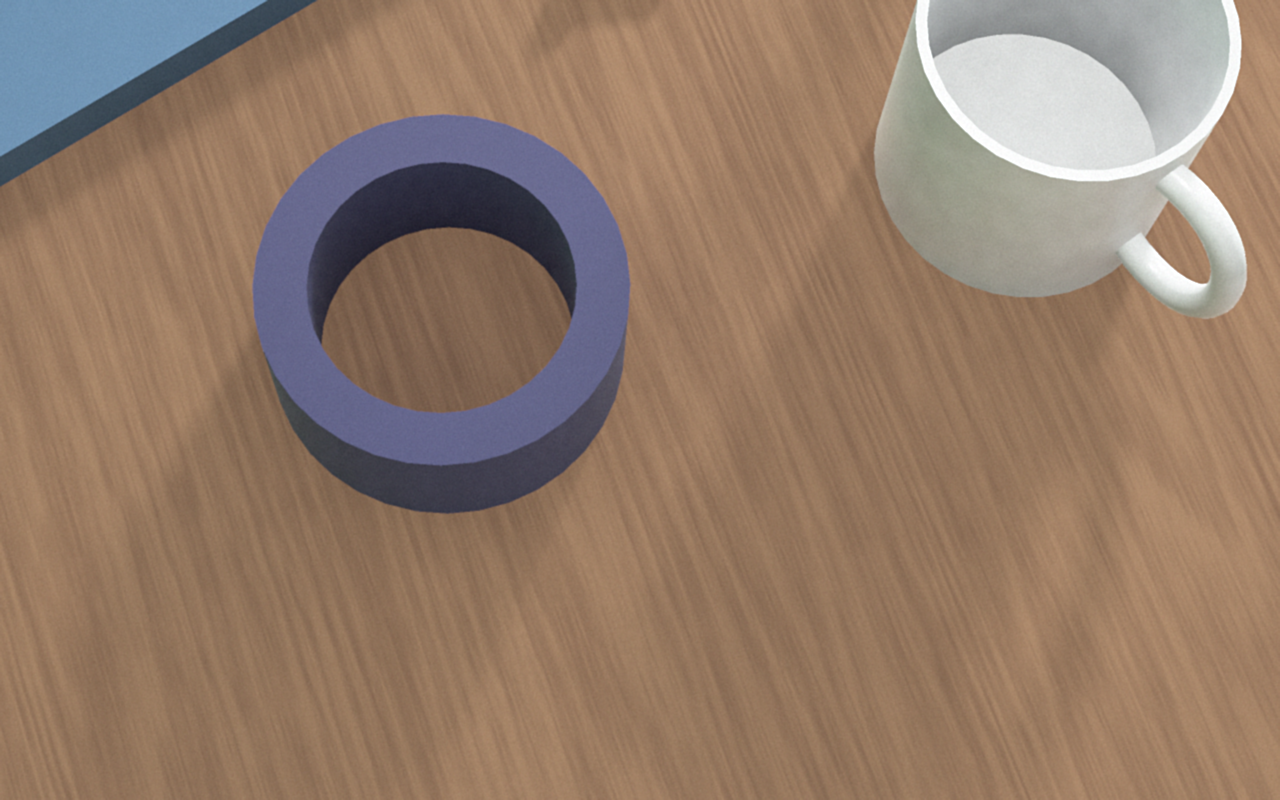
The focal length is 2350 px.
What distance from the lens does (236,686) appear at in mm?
672

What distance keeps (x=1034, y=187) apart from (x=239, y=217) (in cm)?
24.2

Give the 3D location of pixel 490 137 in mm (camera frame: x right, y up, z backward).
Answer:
(-43, 76, -678)

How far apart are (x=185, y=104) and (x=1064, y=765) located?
0.333m

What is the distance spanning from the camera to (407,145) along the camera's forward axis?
2.218 ft

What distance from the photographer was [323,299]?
69.8 cm

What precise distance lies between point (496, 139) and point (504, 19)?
0.080 meters

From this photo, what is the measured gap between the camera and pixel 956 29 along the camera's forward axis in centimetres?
73.0

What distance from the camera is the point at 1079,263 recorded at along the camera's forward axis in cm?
69.8

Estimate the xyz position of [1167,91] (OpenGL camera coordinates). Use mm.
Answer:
(160, 94, -715)

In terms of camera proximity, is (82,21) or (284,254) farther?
(82,21)

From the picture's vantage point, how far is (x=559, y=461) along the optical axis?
26.90 inches

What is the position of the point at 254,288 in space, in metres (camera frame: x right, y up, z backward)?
(-0.108, 0.031, -0.660)

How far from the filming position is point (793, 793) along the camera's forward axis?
66.8cm

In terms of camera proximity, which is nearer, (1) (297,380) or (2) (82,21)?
(1) (297,380)

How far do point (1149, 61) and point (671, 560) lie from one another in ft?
0.695

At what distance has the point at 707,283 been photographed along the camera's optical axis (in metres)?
0.718

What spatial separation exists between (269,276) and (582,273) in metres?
0.088

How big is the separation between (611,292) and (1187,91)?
0.184 metres

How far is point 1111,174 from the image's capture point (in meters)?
0.639
